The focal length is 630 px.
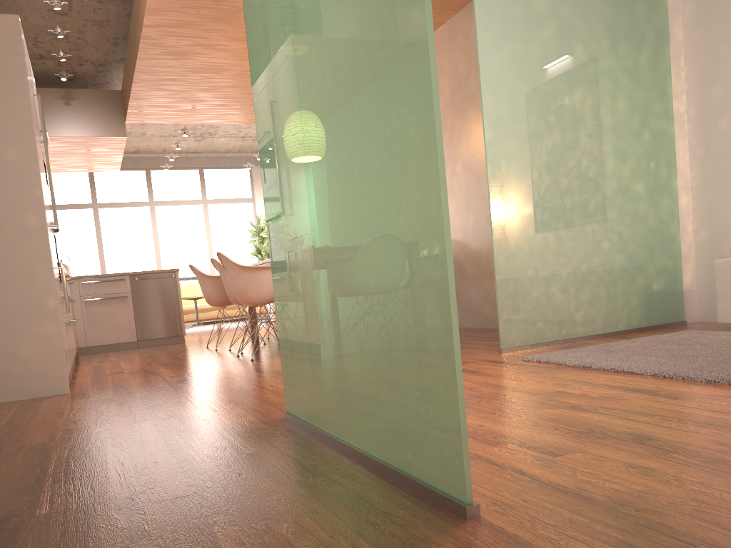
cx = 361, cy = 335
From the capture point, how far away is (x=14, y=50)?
373 cm

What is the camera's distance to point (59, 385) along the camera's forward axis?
12.8 ft

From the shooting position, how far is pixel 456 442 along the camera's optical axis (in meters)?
1.31

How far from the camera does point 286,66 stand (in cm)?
200

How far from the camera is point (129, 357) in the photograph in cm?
620

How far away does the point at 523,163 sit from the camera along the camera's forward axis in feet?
12.7

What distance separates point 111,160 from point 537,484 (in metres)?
9.10

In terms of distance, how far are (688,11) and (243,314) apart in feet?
27.1

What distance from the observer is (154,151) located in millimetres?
12036

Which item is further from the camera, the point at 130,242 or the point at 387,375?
the point at 130,242

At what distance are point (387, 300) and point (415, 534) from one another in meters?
0.56

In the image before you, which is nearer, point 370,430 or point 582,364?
point 370,430

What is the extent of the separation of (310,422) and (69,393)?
2.34 m

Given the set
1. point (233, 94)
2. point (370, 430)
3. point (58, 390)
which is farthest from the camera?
point (233, 94)

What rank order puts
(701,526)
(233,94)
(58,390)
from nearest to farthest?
1. (701,526)
2. (58,390)
3. (233,94)

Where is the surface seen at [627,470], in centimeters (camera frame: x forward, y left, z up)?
(150, -63, -32)

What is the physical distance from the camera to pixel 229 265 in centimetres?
489

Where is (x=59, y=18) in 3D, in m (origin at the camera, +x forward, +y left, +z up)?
(6.23, 2.98, 3.14)

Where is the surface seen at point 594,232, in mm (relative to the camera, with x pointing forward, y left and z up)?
(4102, -1520, 670)

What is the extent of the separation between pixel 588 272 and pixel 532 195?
65cm

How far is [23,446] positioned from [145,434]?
1.54ft

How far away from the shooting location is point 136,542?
52.6 inches

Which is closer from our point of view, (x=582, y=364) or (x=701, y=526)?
(x=701, y=526)
